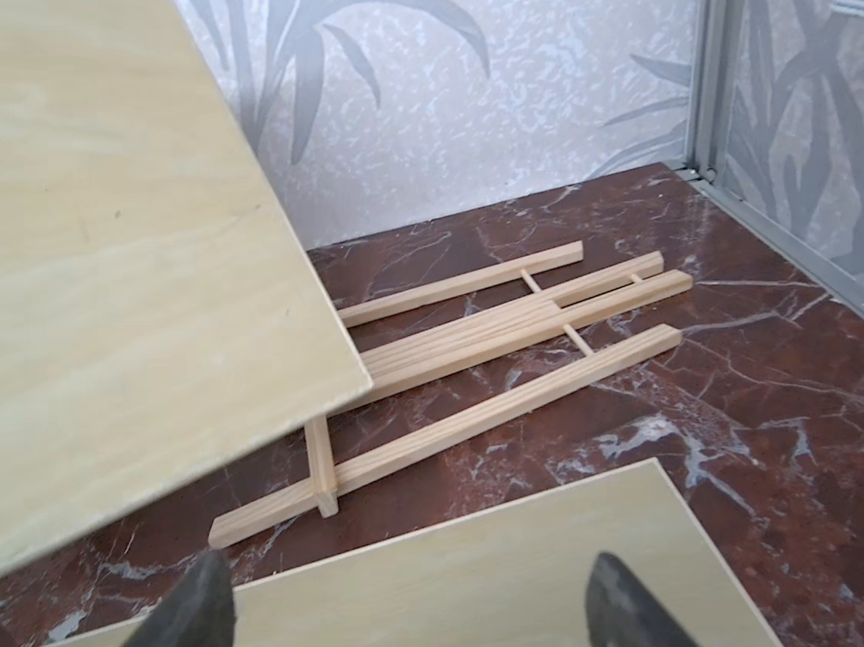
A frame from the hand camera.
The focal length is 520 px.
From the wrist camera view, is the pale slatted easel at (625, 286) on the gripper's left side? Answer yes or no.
no

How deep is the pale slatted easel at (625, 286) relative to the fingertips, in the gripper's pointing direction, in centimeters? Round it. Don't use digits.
thirty-four centimetres

